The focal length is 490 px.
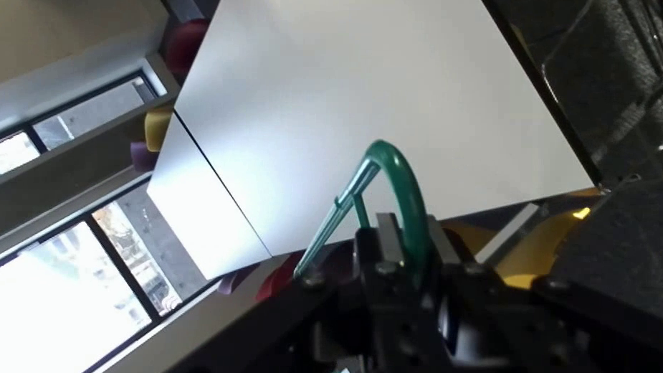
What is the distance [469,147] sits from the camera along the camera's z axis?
3.010 feet

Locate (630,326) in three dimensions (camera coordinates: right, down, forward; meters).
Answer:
(0.063, 0.030, 0.107)

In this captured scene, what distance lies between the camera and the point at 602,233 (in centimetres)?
171.3

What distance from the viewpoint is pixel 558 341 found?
0.10 m

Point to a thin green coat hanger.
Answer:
[408, 194]

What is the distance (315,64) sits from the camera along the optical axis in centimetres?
113.1

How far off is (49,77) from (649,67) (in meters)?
3.27

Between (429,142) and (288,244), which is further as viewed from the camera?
(288,244)

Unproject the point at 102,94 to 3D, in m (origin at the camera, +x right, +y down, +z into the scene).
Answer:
(-1.828, -0.734, 3.822)

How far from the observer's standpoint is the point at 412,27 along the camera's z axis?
2.835ft

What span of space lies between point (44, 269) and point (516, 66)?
3.66 metres

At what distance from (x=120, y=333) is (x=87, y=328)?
231 mm

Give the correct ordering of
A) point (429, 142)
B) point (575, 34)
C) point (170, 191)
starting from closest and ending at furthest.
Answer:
point (429, 142) → point (575, 34) → point (170, 191)

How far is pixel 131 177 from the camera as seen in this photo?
3.62 m

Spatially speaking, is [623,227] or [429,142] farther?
[623,227]

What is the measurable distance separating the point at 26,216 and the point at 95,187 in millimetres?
471

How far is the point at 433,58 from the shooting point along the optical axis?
86.9 centimetres

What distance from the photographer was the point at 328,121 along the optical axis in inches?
47.99
